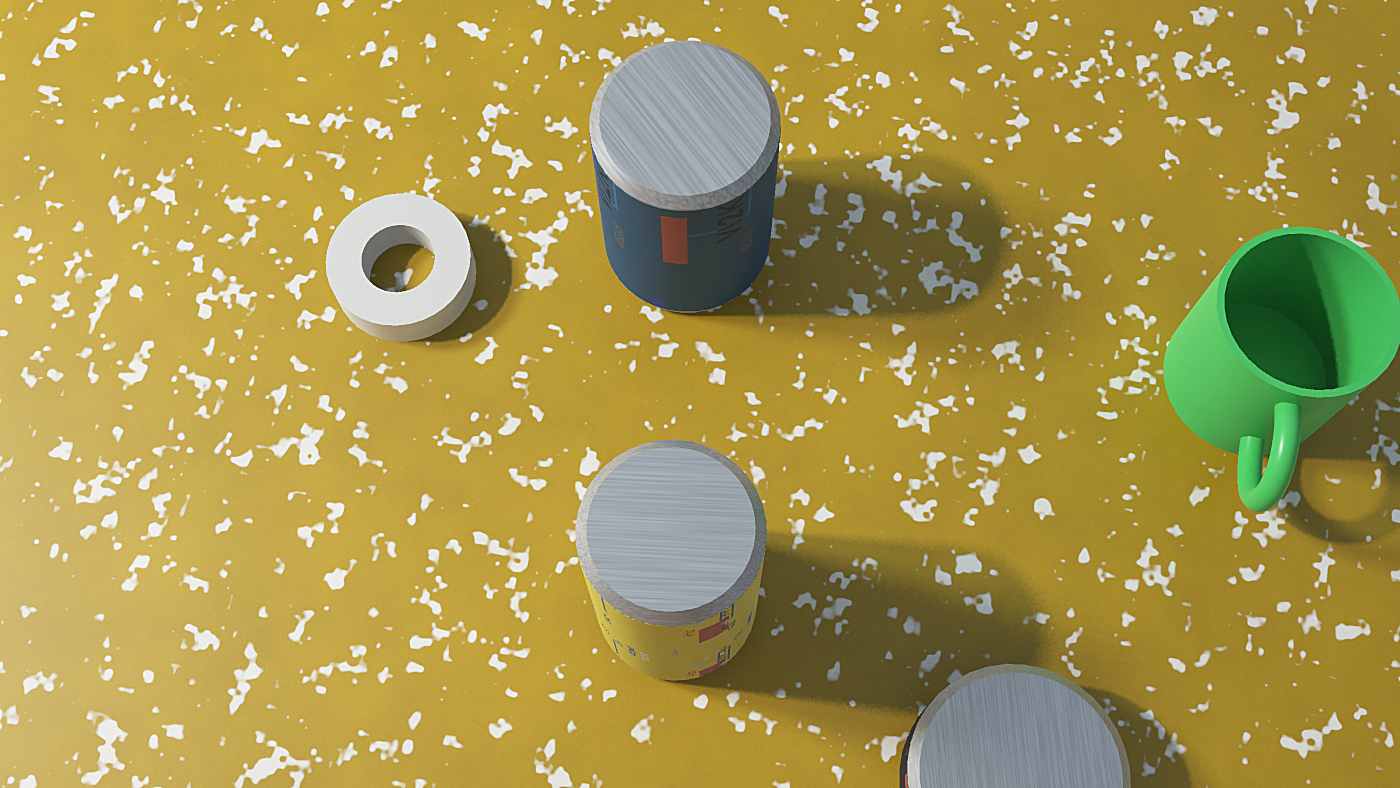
The can at column 686, row 173 has a depth from the camera of 0.601 meters.
The depth of the surface at column 636, row 608 is 0.535 meters.
In camera coordinates, the surface at column 1284, row 363 has a depth of 0.689 meters.
